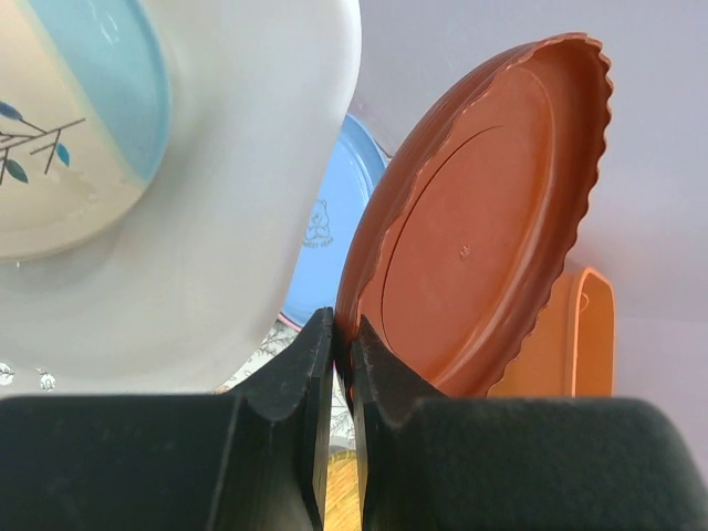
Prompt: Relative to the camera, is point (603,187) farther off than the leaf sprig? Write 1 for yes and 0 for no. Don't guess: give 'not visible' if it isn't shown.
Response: 1

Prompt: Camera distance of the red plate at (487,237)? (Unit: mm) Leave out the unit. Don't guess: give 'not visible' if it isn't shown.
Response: 197

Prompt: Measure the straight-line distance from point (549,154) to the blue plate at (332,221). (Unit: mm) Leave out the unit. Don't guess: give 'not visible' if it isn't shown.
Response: 237

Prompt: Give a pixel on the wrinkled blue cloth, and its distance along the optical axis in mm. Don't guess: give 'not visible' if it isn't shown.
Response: not visible

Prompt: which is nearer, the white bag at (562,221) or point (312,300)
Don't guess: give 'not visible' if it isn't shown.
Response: not visible

